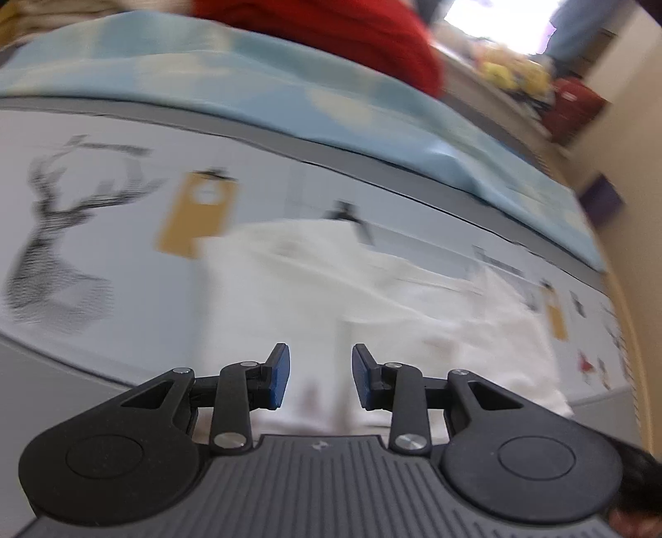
<question>The point at x=320, y=387 or the point at x=328, y=60: which one is nearer the camera?</question>
<answer>The point at x=320, y=387.</answer>
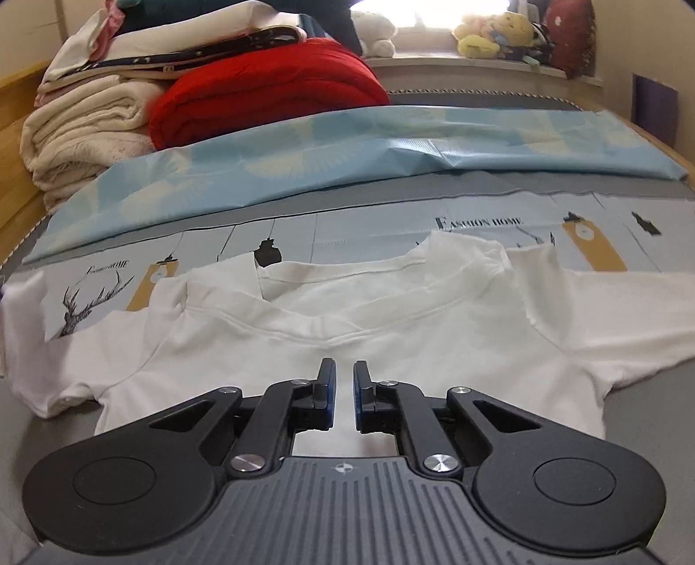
<question>The point at x=410, y=18 or the point at x=539, y=107: which one is nearer the camera?</question>
<answer>The point at x=539, y=107.</answer>
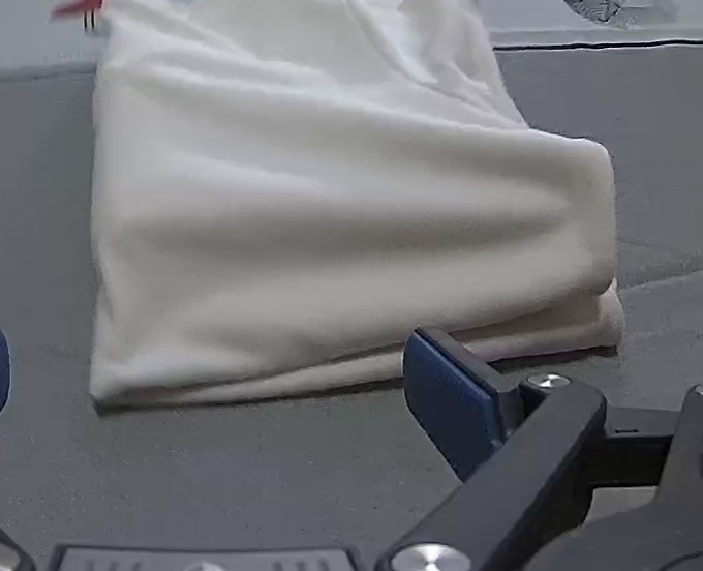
<question>The point at x=643, y=439 or the point at x=244, y=152: which one is nearer the camera?</question>
<answer>The point at x=643, y=439.</answer>
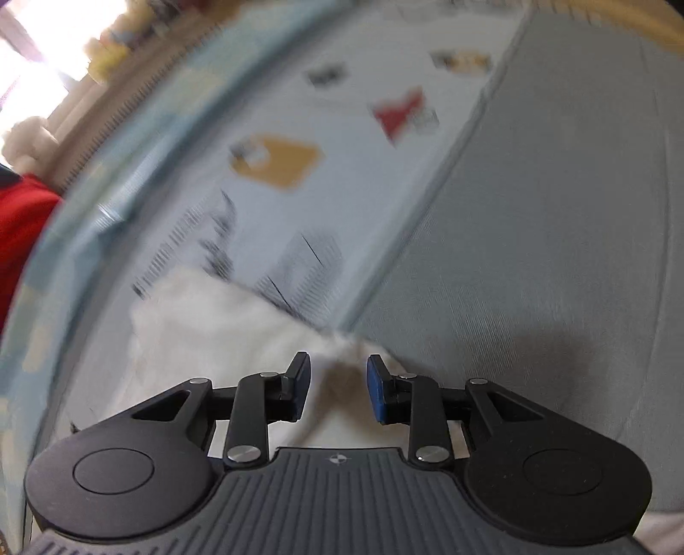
<question>The point at x=448, y=534 or the point at x=87, y=259: which one is nearer the camera?</question>
<answer>The point at x=448, y=534.</answer>
